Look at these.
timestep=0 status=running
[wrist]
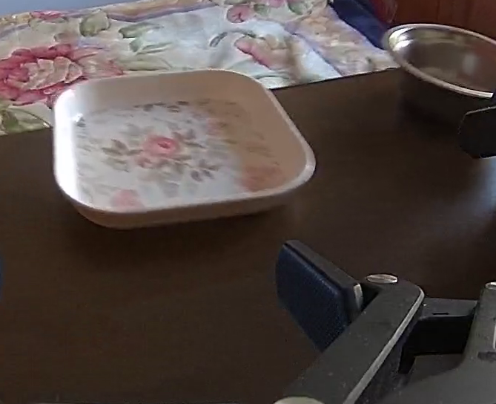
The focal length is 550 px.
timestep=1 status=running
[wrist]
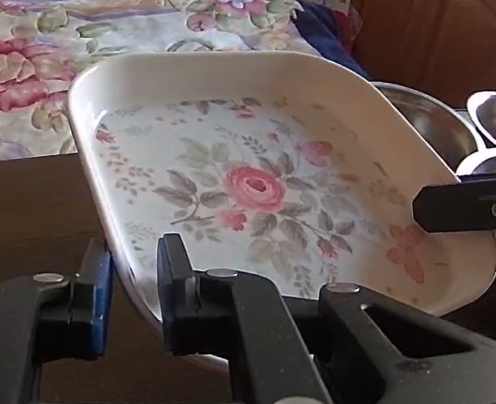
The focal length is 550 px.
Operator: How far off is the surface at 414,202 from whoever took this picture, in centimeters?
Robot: The camera sees the surface at 414,202 at a depth of 20.0 cm.
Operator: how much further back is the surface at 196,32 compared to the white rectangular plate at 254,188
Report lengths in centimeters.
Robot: The surface at 196,32 sits deeper in the scene than the white rectangular plate at 254,188, by 97.7 cm.
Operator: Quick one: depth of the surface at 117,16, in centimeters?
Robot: From where the picture was taken, the surface at 117,16 is about 117.4 cm away.
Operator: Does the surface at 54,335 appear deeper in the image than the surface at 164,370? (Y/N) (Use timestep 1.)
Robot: N
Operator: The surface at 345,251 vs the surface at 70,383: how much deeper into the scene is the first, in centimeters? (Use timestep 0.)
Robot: With the surface at 70,383 set to zero depth, the surface at 345,251 sits at 7.5 cm.
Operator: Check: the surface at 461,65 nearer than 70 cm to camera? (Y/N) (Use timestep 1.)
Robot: N
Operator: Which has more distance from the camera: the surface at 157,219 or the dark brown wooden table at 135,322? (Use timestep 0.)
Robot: Of the dark brown wooden table at 135,322 and the surface at 157,219, the one with the larger depth is the surface at 157,219.
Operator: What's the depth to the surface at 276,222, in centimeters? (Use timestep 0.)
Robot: In camera coordinates, the surface at 276,222 has a depth of 29.5 cm.
